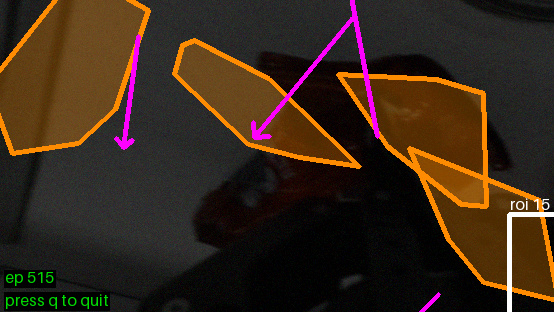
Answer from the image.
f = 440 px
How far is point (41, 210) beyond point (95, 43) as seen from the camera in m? around 0.098 m
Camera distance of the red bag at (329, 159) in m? around 0.157 m
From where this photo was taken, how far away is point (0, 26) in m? around 0.295 m
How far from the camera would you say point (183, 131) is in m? around 0.342 m
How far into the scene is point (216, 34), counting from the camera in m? around 0.292 m
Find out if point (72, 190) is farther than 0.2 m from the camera yes
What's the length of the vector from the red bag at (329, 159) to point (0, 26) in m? around 0.260 m
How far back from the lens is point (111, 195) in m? around 0.384 m
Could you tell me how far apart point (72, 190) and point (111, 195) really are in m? around 0.032 m
